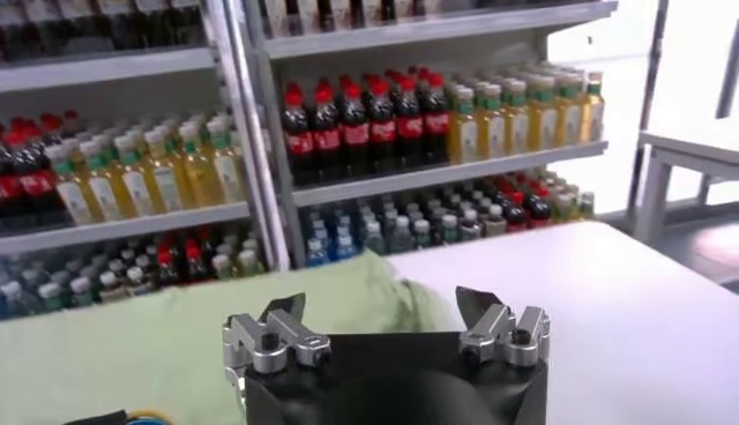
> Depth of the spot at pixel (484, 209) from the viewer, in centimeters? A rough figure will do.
110 centimeters
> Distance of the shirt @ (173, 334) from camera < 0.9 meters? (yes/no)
yes
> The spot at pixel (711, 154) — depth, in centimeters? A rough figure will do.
75 centimeters
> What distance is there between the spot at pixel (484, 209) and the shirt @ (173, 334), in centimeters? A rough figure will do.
90 centimeters
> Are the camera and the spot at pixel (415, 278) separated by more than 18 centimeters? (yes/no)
yes
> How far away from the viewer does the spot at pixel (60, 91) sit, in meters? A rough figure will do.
1.09 meters
